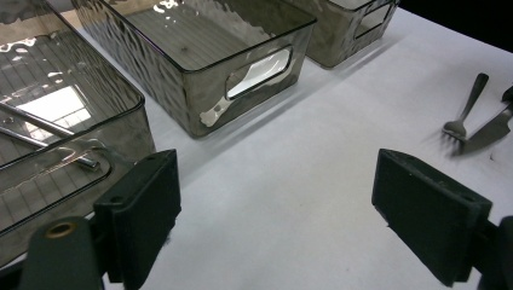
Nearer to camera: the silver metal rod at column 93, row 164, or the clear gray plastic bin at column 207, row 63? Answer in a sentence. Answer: It looks like the silver metal rod is nearer.
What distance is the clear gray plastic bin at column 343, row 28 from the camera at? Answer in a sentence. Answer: The camera is 11.7 inches from the clear gray plastic bin at column 343, row 28.
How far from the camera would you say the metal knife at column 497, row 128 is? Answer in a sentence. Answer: The metal knife at column 497, row 128 sits about 11.6 inches away.
